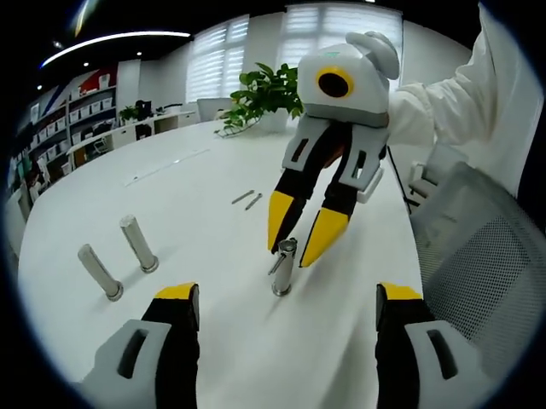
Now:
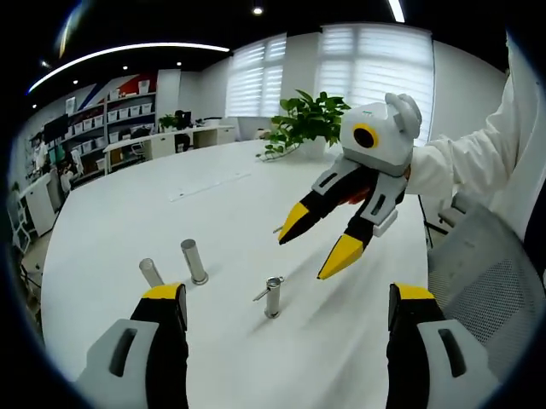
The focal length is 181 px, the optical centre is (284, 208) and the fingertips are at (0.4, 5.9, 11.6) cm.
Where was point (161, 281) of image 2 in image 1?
[103, 269]
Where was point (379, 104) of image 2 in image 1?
[345, 45]
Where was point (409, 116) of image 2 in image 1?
[385, 52]
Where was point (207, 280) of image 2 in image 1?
[157, 266]
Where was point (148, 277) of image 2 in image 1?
[87, 264]
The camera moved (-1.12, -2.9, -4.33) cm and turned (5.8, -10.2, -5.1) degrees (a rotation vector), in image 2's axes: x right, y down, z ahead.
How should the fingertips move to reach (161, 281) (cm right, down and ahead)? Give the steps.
In image 1: (103, 269)
Lens distortion: too large to triangulate
Depth ~ 16.9 cm
Right of the camera ~ -14.9 cm
Down from the camera ~ 8.9 cm
From the fingertips = (right, down, depth) - fingertips = (-14.9, 8.9, 16.9) - (0.4, 5.9, 11.6) = (-15.3, 3.0, 5.3) cm
Between the fingers? no
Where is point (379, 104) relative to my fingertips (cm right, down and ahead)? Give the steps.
In image 1: (345, 45)
Lens distortion: too large to triangulate
Depth ~ 14.0 cm
Right of the camera ~ 9.4 cm
Down from the camera ~ -10.4 cm
From the fingertips = (right, down, depth) - fingertips = (9.4, -10.4, 14.0) - (0.4, 5.9, 11.6) = (9.0, -16.3, 2.4) cm
Between the fingers? no
